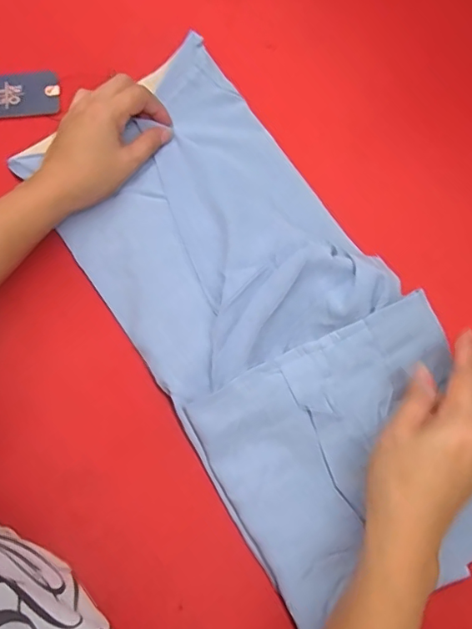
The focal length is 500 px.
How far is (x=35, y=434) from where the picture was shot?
1.337 ft

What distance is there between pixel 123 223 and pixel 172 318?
97 millimetres

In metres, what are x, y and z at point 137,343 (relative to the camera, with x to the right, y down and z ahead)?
(-0.083, 0.025, 0.415)

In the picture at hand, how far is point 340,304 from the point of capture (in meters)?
0.393

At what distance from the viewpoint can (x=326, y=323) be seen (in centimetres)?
39.4

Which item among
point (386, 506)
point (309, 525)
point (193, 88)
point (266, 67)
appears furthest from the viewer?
point (266, 67)

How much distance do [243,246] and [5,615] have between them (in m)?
0.301

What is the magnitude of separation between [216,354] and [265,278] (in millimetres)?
72

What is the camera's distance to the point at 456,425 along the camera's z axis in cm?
30.7

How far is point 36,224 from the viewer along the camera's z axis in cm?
40.2

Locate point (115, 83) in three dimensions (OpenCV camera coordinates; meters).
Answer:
(-0.102, -0.190, 0.427)

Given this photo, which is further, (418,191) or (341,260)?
(418,191)

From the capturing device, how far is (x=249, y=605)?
378 mm

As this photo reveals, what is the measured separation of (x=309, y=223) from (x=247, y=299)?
87 mm

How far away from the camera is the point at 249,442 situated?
0.386m

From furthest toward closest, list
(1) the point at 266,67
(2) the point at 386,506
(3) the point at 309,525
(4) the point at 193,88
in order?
(1) the point at 266,67 → (4) the point at 193,88 → (3) the point at 309,525 → (2) the point at 386,506

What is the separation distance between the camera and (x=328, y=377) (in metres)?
0.391

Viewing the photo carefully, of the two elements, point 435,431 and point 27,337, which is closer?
point 435,431

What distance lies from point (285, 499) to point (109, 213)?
27.9 cm

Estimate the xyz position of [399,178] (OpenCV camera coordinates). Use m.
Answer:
(0.163, -0.136, 0.534)

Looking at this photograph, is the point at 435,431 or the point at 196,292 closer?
the point at 435,431

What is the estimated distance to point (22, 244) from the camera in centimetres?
39.7

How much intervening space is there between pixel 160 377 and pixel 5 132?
0.283m
